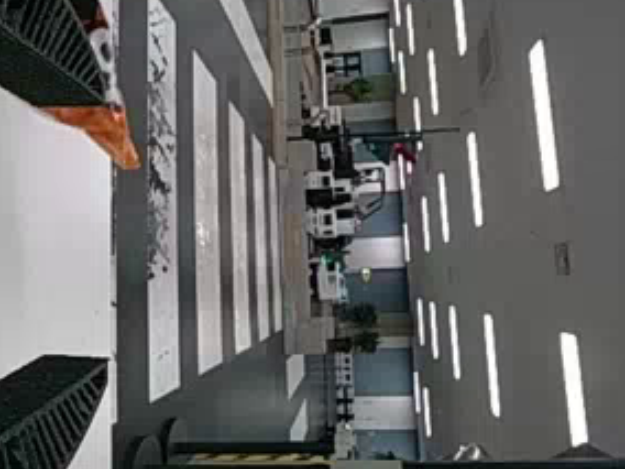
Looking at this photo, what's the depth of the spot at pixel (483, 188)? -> About 6.10 m.
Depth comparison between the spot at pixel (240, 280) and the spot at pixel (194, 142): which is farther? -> The spot at pixel (240, 280).
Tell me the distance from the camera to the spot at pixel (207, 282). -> About 3.36 m.
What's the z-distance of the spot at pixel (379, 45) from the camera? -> About 13.63 m.
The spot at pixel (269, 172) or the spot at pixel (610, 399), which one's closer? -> The spot at pixel (610, 399).
